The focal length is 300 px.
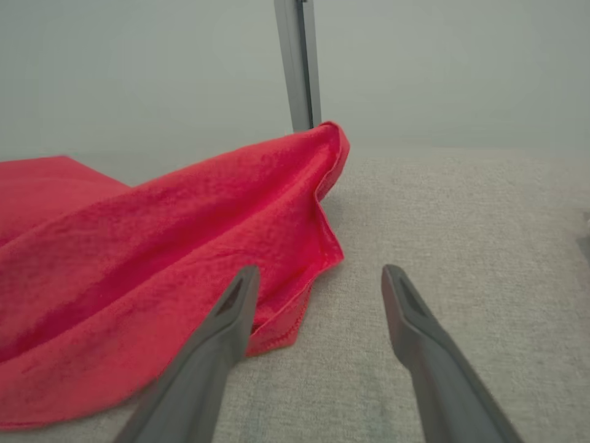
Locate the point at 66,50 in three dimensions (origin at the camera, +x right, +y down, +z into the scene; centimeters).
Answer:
(-48.6, -36.4, 68.2)

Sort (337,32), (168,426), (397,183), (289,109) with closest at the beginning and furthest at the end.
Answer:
(168,426)
(397,183)
(337,32)
(289,109)

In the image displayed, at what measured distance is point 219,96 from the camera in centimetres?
67.4

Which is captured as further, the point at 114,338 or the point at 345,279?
the point at 345,279

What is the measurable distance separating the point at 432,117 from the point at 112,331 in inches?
24.62

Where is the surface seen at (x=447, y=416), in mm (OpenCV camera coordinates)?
(31, 40, 56)

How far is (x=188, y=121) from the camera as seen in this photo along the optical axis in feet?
2.387

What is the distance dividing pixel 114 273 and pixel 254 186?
3.13 inches

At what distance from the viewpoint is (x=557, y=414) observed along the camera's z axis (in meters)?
0.113

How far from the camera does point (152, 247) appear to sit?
14.6 centimetres

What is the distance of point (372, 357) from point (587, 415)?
0.094 m

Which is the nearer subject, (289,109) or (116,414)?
(116,414)

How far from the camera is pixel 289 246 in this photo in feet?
0.551

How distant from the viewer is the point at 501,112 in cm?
55.0

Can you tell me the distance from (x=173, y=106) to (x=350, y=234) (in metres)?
0.642

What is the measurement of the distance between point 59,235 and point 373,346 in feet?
0.497

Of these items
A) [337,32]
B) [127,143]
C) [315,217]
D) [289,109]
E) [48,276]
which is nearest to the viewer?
[48,276]

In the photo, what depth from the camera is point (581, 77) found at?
48.3 centimetres

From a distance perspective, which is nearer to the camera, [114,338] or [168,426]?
[168,426]

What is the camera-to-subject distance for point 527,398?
120 mm

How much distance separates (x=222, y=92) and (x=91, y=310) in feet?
2.017

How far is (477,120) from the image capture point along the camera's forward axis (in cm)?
57.0

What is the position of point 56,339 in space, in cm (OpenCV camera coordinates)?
(-10.2, 5.1, 12.9)
